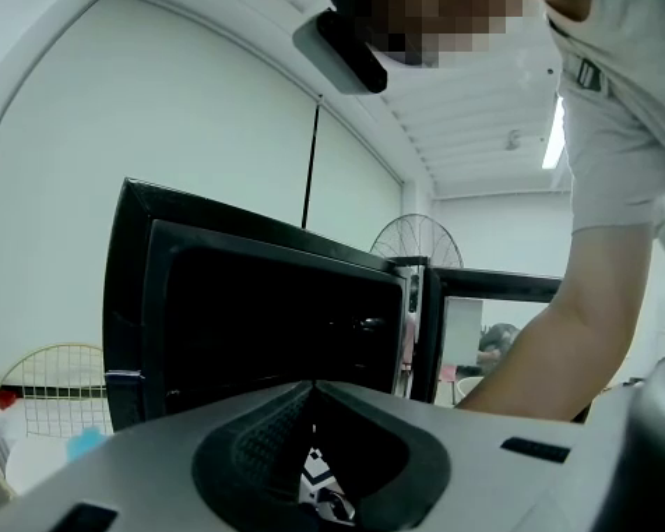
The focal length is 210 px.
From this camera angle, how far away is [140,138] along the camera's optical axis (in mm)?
658

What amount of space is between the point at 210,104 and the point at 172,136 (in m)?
0.312

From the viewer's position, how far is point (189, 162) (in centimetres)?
85.6

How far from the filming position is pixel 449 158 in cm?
272.0

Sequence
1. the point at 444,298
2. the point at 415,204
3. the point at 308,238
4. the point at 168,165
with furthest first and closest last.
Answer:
the point at 415,204
the point at 168,165
the point at 444,298
the point at 308,238

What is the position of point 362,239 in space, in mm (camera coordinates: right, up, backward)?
(295, 261, -2061)

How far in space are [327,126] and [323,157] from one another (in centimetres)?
33.7

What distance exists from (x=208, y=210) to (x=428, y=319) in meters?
0.278

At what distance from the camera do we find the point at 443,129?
217.7cm

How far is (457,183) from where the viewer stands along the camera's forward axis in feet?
10.747

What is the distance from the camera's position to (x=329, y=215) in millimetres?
1669

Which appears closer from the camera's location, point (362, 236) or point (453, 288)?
point (453, 288)

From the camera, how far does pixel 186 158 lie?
843 mm

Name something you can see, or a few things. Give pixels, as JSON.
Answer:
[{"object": "black fridge", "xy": [257, 334]}, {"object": "standing fan", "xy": [417, 239]}]

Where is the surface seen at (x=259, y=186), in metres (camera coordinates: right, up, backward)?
(-0.429, 0.482, -1.179)

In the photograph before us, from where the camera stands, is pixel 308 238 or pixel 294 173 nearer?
pixel 308 238

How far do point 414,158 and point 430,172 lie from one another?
0.638 m

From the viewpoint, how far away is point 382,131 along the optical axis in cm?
203.5
